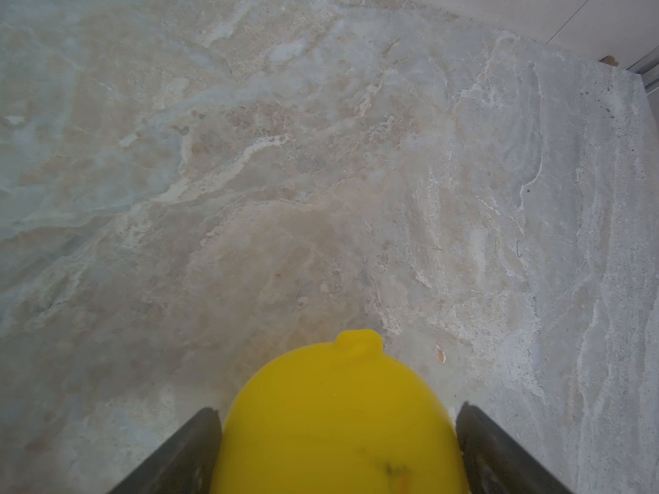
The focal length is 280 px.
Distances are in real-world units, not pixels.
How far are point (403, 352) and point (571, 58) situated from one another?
0.36 m

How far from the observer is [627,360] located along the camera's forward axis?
218mm

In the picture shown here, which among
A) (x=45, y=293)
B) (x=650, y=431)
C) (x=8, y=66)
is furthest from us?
(x=650, y=431)

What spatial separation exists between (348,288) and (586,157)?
278 mm

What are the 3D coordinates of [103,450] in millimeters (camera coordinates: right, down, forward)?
(-105, 89, 128)

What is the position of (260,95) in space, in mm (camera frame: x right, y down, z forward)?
(-47, -96, 195)

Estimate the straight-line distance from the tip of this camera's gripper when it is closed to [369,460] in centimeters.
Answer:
2.3

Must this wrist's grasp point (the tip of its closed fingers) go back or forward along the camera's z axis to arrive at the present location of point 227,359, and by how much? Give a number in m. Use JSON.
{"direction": "forward", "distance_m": 0.056}

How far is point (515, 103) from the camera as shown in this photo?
0.843 feet

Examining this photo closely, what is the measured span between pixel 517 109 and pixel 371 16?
153 mm

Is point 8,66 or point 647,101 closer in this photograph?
point 8,66

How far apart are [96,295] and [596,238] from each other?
14.76 inches

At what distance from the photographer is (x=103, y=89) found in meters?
0.17

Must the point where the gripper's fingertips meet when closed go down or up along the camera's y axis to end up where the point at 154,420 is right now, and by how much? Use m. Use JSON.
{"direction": "down", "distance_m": 0.025}

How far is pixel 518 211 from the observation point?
22.5cm

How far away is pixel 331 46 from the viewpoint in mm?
222

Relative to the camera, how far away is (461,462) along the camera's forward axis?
83 mm

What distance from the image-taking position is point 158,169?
166 mm

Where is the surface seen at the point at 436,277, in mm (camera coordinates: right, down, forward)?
(75, 21, 191)

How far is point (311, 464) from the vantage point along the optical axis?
0.234ft

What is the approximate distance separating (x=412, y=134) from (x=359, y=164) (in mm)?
55

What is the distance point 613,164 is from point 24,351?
47.1 cm

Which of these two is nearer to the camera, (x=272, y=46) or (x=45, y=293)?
(x=45, y=293)

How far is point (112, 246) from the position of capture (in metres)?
0.15

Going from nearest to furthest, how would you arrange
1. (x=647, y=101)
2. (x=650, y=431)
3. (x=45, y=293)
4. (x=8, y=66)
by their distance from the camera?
1. (x=45, y=293)
2. (x=8, y=66)
3. (x=650, y=431)
4. (x=647, y=101)

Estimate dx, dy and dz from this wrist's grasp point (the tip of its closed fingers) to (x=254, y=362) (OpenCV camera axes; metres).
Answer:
(-0.044, 0.005, 0.060)
